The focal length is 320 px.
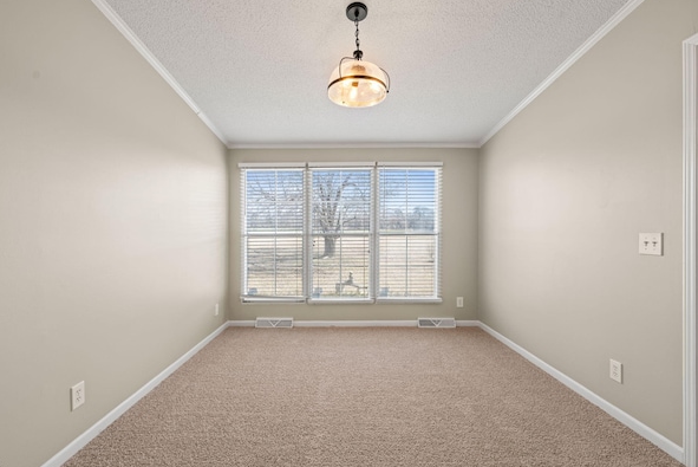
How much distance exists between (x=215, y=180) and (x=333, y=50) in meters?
2.30

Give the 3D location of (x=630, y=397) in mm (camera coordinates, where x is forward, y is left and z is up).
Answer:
(2023, -1723, -1010)

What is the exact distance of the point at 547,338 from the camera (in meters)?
2.87

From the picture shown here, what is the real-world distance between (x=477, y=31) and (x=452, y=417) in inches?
100.0

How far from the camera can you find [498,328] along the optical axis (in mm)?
3836

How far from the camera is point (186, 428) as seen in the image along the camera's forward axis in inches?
76.0

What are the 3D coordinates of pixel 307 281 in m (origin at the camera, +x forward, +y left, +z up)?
(4.40, 0.58, -0.67)

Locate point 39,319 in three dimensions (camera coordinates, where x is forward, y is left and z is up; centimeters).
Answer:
(148, 148, -41)

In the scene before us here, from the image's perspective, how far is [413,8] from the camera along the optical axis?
1.94 metres

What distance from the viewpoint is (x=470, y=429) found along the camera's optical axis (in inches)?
77.9

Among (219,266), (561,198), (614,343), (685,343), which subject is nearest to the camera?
(685,343)

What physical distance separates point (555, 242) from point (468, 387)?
140 cm

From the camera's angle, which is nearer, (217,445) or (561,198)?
(217,445)

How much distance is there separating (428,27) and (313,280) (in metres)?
3.21

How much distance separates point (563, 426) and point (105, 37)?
12.2ft

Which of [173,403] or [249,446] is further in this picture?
[173,403]

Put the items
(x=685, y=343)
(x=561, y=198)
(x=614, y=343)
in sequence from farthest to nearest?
(x=561, y=198) → (x=614, y=343) → (x=685, y=343)

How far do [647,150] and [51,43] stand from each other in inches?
128

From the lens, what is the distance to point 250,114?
3.39m

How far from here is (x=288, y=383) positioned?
8.47 ft

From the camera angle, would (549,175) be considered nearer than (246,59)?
No

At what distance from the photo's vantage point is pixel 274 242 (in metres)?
4.42

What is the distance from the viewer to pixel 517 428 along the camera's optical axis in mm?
1999
